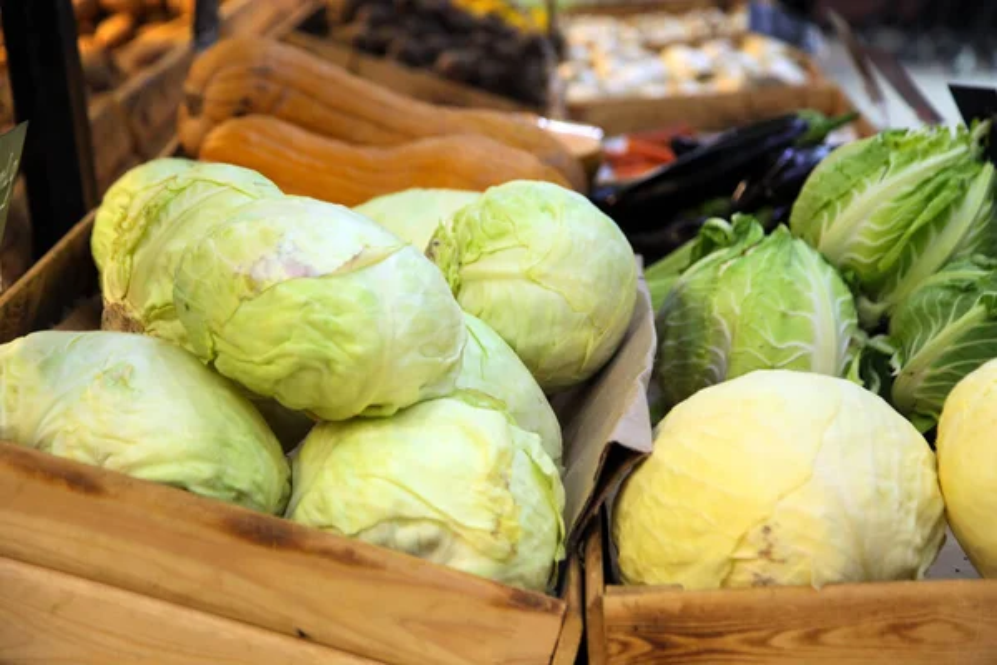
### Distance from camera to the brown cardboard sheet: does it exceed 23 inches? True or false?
True.

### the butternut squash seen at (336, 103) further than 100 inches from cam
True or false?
False.

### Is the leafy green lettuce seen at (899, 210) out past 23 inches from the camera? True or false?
True.

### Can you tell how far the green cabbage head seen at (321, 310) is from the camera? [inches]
36.8

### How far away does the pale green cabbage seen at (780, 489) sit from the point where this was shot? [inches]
38.4

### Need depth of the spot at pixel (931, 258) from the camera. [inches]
49.7

